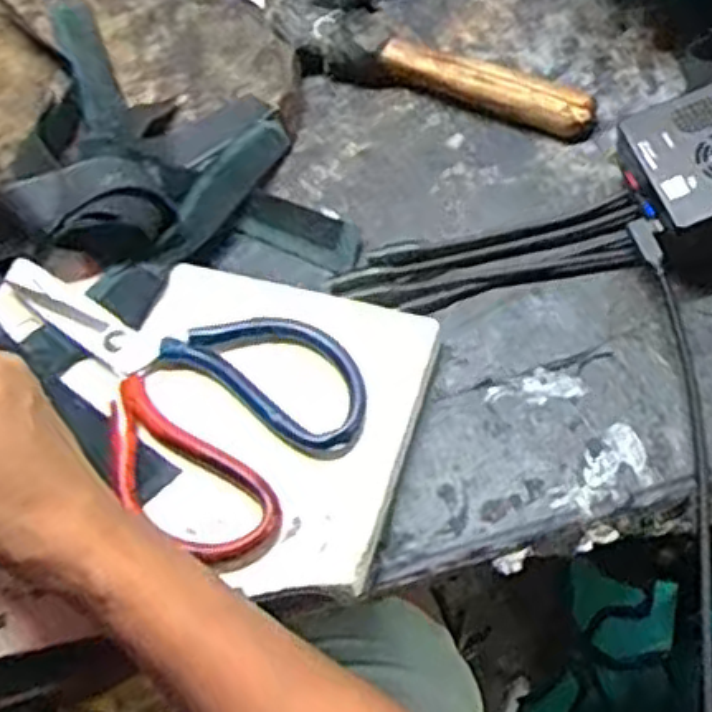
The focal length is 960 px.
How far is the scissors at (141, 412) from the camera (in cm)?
44.9
